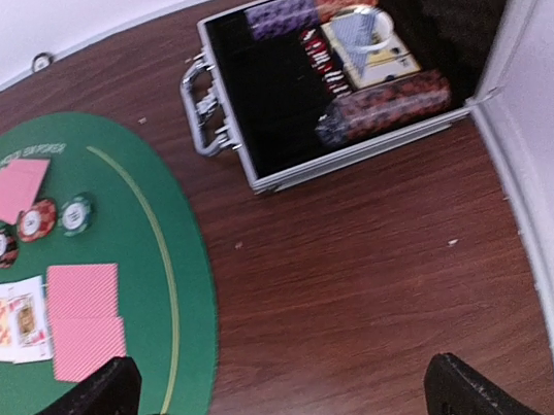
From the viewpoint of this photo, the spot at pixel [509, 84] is 28 cm away.
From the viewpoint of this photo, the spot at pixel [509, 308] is 25 cm away.
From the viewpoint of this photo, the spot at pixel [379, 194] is 29 cm away.
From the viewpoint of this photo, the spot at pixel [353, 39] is 30 cm away.
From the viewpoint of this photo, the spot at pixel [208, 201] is 31 cm away.
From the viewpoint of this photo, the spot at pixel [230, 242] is 30 cm away.
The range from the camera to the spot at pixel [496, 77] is 23 cm.
